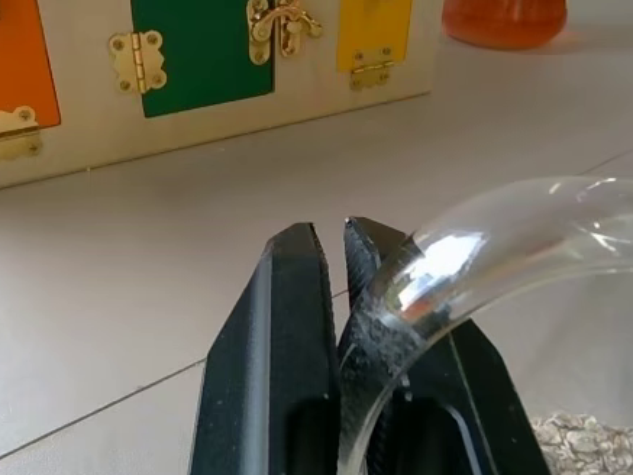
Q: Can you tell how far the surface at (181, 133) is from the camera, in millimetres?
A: 267 millimetres
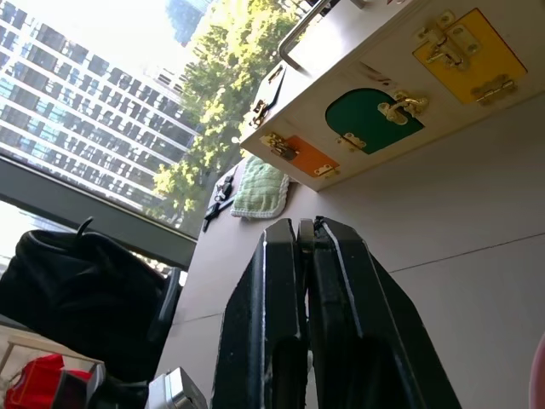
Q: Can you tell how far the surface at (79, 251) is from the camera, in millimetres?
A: 1051 millimetres
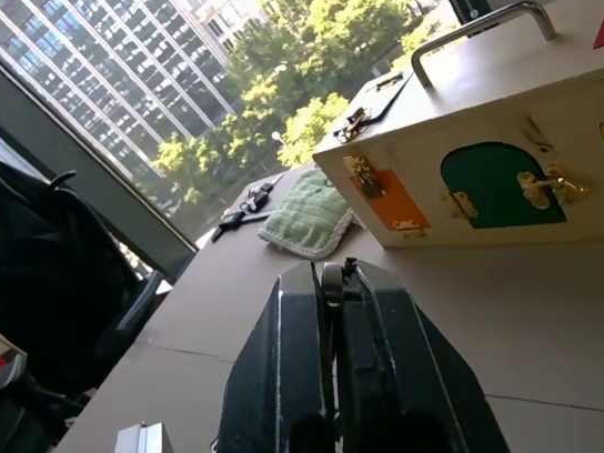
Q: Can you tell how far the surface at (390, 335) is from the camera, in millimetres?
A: 69 millimetres
